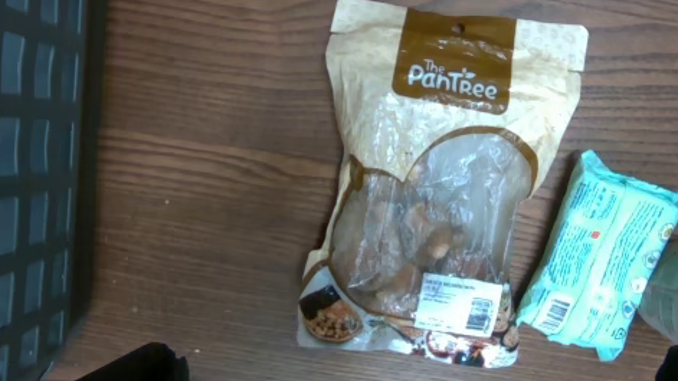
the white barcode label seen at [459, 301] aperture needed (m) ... 0.049
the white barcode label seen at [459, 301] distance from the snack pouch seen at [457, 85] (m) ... 0.129
